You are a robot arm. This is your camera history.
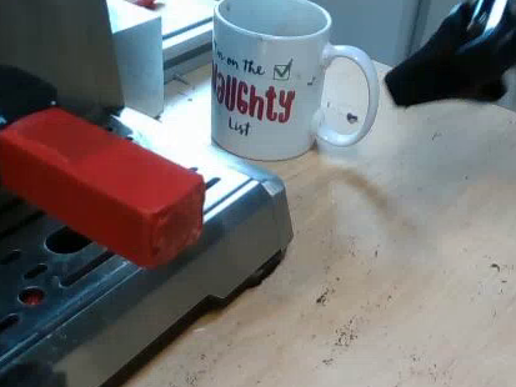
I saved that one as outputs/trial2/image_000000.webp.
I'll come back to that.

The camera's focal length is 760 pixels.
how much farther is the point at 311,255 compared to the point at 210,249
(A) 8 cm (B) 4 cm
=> (A)
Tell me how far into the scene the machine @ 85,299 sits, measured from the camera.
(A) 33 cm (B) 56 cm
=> (A)
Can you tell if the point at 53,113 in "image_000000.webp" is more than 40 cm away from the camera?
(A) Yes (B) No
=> (B)
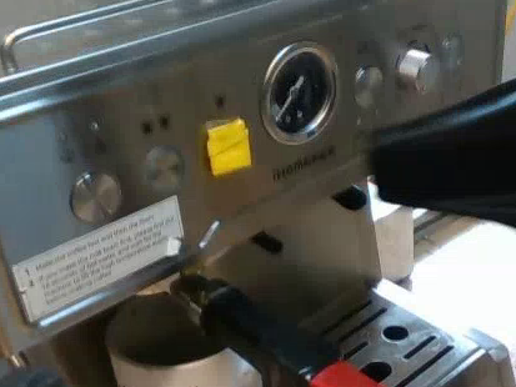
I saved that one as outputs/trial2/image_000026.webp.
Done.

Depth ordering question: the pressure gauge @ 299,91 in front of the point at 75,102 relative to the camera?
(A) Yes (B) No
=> (B)
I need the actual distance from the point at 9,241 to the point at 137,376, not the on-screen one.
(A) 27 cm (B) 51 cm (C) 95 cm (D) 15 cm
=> (D)
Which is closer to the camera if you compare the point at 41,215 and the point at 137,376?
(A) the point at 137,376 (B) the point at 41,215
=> (B)
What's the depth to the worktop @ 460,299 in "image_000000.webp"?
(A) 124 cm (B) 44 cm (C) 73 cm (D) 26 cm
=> (B)
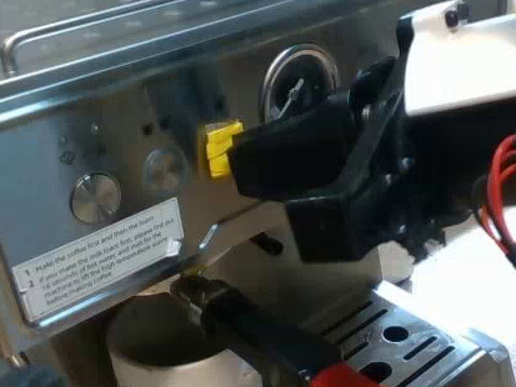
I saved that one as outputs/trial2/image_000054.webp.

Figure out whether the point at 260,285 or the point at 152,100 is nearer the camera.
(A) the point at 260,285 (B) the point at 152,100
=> (B)
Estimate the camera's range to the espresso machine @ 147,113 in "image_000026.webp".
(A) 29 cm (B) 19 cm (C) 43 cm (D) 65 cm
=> (A)
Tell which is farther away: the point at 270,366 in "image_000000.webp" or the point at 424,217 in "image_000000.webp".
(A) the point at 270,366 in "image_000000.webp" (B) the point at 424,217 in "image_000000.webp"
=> (B)
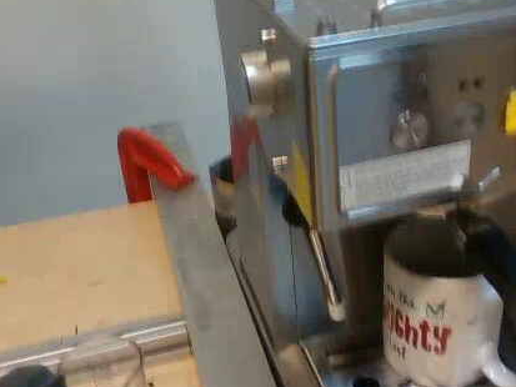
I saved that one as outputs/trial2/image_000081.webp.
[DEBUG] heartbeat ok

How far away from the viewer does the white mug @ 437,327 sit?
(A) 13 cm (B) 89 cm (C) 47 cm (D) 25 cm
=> (C)
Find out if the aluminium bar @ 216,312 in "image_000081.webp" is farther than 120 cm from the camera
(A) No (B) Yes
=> (A)
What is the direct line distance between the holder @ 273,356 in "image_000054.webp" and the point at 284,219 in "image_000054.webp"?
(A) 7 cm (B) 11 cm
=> (A)
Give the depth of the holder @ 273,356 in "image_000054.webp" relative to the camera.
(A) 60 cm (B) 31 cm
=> (B)
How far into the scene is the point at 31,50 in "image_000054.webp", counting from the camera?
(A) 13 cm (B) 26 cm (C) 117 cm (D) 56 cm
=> (B)
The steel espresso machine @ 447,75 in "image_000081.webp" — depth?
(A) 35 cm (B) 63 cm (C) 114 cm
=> (A)
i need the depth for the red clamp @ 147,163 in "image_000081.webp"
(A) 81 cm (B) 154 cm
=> (A)
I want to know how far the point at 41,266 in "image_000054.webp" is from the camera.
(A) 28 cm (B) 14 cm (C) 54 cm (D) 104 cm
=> (A)
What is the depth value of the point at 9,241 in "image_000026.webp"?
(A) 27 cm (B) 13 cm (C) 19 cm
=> (A)
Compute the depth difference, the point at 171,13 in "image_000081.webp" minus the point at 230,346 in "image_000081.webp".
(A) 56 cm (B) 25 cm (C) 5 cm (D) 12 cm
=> (A)
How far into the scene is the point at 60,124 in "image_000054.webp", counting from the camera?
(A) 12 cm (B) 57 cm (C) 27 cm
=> (C)
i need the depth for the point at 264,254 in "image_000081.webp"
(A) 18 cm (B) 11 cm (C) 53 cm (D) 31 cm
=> (C)
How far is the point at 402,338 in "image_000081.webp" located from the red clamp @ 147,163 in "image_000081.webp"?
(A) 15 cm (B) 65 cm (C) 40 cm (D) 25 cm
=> (C)
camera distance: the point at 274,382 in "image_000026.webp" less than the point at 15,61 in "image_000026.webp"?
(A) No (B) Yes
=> (A)
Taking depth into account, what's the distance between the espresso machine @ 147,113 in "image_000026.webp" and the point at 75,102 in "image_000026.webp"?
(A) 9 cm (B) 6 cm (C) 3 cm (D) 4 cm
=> (C)
